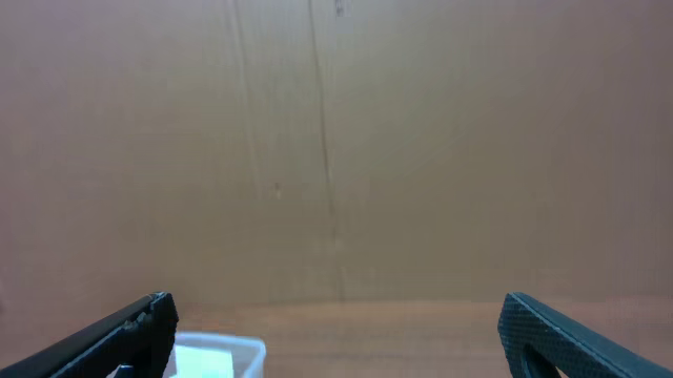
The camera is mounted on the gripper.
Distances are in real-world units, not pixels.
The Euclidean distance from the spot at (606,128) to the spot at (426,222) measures 13 inches.
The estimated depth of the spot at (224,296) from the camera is 28 inches.
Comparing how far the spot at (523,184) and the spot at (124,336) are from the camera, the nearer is the spot at (124,336).
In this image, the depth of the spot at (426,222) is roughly 24 inches.
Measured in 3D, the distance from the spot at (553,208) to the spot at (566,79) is 8 inches.
